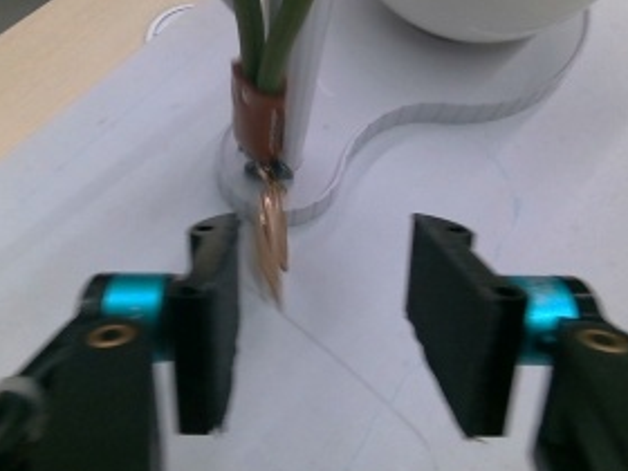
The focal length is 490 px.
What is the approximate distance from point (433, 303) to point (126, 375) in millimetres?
64

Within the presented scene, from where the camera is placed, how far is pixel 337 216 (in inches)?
8.99

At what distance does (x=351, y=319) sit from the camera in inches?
8.29

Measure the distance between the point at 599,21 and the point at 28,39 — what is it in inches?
13.29

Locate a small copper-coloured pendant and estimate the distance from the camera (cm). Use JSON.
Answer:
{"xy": [272, 232], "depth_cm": 19.5}

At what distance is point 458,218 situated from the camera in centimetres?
23.7

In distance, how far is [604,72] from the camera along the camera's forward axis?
285mm

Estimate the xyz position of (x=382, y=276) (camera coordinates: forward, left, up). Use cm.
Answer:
(22.0, -3.0, -1.8)

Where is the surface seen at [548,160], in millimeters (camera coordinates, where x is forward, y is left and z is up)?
(257, -119, 38)

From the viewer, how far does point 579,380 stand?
0.227 ft

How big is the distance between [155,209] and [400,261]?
0.11 metres

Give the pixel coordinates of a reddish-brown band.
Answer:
[256, 119]

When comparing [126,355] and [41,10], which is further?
[41,10]

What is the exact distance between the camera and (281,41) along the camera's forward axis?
133 mm

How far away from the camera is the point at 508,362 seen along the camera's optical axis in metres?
0.08

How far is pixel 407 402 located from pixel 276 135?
0.12 metres

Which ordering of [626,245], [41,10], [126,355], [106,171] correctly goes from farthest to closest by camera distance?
[41,10] → [626,245] → [106,171] → [126,355]

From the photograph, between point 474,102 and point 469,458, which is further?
point 474,102

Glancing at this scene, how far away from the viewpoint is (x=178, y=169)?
0.23 metres
